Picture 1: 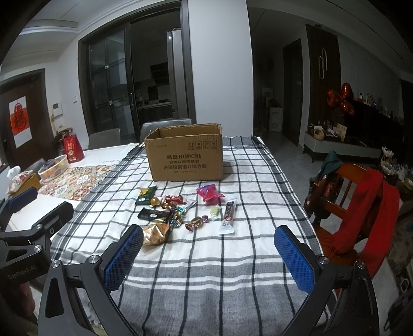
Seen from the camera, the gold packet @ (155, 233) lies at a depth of 299 millimeters.
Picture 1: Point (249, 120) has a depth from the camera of 1546 millimeters.
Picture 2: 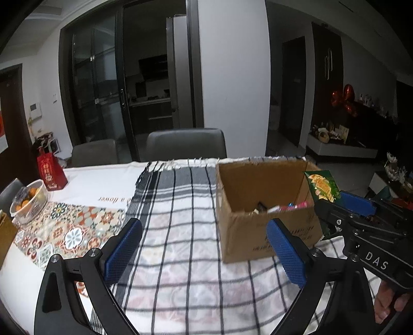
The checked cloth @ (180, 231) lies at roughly 363 millimeters from the camera.
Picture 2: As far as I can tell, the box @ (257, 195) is 370 millimeters from the camera.
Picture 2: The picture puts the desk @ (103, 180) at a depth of 576 millimeters.
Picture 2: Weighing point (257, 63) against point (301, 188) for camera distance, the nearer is point (301, 188).
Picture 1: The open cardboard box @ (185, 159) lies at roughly 468 millimeters from the camera.
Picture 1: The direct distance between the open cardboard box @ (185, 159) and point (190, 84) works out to 1275 millimeters.
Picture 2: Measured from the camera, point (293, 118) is 2577 millimeters away.
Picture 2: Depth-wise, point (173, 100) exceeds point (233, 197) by 1095 millimeters.
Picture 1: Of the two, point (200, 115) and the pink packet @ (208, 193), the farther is point (200, 115).
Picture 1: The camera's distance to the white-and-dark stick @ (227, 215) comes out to 352 millimeters.
